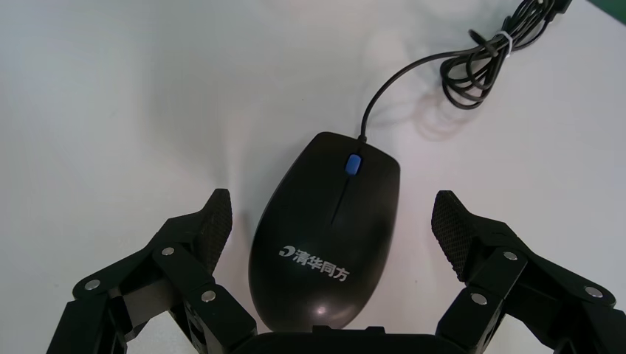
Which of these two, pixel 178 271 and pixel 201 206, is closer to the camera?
pixel 178 271

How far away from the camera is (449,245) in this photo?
132 millimetres

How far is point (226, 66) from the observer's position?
207 millimetres

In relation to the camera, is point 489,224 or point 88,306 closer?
point 88,306

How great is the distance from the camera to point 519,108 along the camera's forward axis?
22.0cm

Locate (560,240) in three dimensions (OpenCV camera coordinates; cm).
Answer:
(13.9, 3.4, 18.1)

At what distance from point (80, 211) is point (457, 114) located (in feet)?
0.737

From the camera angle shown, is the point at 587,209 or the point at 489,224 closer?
the point at 489,224

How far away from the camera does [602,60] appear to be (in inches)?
9.87

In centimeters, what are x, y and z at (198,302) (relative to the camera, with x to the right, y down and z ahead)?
(-2.8, 2.9, 7.7)

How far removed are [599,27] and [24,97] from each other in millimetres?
421

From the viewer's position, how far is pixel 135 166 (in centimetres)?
17.2

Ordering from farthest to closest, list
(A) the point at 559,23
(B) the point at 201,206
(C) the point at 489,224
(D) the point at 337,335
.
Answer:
(A) the point at 559,23
(B) the point at 201,206
(C) the point at 489,224
(D) the point at 337,335

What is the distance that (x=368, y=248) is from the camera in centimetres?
13.4

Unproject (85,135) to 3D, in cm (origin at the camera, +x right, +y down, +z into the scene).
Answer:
(-12.7, -2.5, 17.6)

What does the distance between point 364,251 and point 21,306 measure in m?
0.150

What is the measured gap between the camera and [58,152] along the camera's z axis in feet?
0.559

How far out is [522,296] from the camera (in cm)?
9.5

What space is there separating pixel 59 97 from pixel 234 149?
0.106 meters

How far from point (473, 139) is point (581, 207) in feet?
0.243

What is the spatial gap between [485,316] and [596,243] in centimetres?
16.4

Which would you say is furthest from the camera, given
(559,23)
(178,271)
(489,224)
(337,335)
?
(559,23)

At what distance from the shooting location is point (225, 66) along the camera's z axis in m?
0.207
